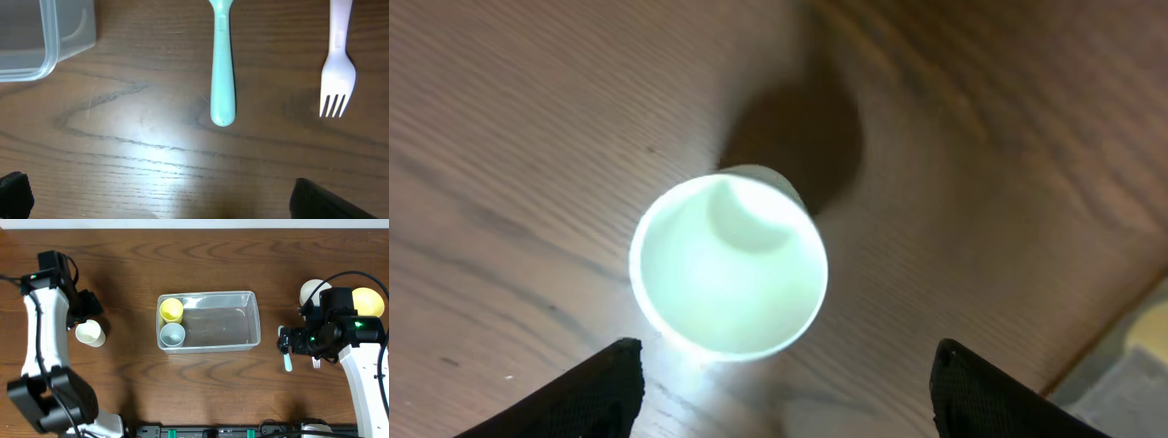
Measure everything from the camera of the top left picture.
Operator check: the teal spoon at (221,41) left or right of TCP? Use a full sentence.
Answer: To center on the teal spoon at (221,41), the arm must translate right.
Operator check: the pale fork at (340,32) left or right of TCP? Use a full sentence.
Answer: To center on the pale fork at (340,32), the arm must translate right.
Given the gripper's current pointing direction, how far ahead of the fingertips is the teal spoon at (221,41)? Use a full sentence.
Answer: For the fingertips to be even with the teal spoon at (221,41), the arm must advance 0.162 m.
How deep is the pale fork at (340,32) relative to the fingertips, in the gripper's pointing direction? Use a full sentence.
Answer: The pale fork at (340,32) lies ahead of the gripper tips, along the gripper axis, by 0.147 m.
